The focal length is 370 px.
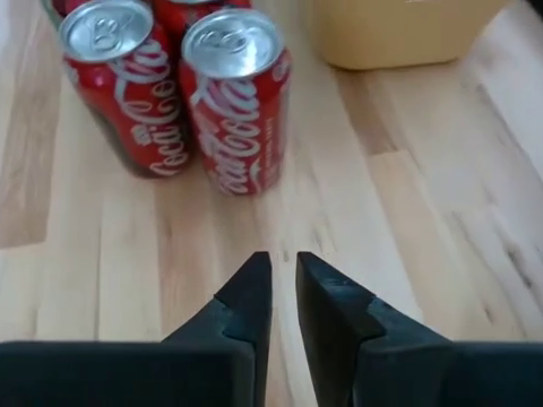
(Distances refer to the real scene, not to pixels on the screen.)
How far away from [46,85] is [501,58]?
0.446 metres

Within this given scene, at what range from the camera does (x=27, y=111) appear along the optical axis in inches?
13.10

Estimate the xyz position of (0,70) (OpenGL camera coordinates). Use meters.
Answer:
(-0.279, 0.137, -0.357)

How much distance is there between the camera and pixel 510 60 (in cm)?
36.7

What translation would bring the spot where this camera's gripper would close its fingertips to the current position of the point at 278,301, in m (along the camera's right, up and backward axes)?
(0.002, -0.050, -0.150)

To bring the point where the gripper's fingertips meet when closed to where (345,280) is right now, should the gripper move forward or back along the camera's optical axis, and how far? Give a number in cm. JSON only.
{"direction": "back", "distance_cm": 2.4}

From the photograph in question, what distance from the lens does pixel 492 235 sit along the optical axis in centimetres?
28.5

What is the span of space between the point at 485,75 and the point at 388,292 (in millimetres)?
239

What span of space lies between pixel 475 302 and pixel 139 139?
0.848 ft

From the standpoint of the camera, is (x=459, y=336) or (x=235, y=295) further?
(x=459, y=336)

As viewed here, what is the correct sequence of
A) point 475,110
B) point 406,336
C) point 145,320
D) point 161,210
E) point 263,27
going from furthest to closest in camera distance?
1. point 475,110
2. point 161,210
3. point 145,320
4. point 263,27
5. point 406,336

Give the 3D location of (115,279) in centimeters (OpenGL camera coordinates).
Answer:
(-11.5, -5.6, -26.2)

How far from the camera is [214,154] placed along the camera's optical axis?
0.238 m

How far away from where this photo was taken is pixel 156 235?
0.915 feet

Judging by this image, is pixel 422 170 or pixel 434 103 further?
pixel 434 103

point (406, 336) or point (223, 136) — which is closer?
point (406, 336)

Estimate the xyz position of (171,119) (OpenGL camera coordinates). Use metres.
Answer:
(-0.068, 0.057, -0.245)

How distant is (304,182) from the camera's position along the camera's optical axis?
30.2cm

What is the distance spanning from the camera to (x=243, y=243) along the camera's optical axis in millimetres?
278

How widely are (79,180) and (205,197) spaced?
110 millimetres

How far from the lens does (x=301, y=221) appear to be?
0.287 metres

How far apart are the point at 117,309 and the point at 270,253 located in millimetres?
118

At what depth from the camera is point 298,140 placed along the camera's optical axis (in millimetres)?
321

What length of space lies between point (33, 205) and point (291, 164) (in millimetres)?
216

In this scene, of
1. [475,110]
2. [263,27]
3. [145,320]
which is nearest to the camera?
[263,27]

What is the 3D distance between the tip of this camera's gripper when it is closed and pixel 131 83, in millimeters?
156

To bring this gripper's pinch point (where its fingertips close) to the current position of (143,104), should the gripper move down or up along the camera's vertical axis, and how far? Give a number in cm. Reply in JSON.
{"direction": "up", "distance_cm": 8.0}
